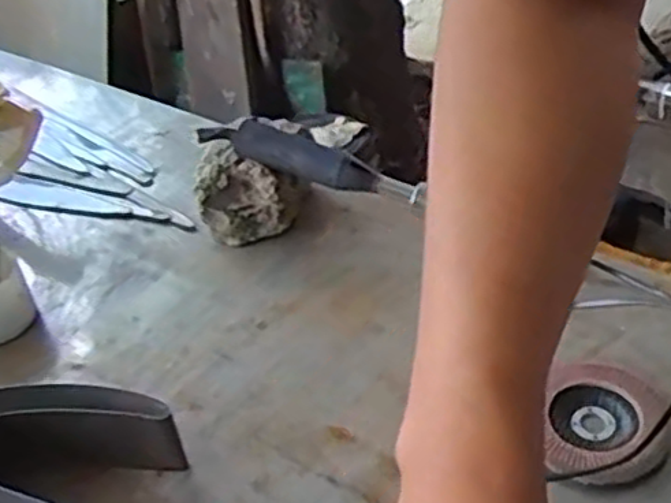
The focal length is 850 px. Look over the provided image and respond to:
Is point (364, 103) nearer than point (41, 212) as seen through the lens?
No

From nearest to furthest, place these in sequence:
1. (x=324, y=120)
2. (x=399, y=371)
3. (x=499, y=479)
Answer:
(x=499, y=479) < (x=399, y=371) < (x=324, y=120)

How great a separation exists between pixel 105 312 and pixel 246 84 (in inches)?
41.25

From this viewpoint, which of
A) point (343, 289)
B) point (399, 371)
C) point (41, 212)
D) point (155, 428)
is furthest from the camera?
point (41, 212)

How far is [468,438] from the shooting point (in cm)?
31.9

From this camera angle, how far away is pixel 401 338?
63.5 centimetres

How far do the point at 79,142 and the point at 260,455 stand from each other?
18.48 inches

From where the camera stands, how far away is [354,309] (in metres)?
0.671

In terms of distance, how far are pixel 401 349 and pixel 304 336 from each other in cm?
7.8

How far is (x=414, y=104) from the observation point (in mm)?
2004

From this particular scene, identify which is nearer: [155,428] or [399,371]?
[155,428]

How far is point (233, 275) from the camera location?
2.362 ft

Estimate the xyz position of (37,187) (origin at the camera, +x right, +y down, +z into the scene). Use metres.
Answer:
(-0.288, -0.062, 0.837)

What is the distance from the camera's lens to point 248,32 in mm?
1641

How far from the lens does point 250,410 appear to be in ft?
1.958

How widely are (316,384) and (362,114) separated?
4.114ft

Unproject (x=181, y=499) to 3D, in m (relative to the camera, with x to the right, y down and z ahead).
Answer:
(-0.098, 0.158, 0.547)

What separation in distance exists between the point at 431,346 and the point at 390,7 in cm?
161.5

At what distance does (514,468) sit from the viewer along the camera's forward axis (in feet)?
1.025

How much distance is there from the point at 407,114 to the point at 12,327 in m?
1.392

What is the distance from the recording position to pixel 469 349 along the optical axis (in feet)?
1.076

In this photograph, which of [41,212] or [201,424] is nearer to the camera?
[201,424]

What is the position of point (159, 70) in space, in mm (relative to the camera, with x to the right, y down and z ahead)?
(-381, -392, 1859)
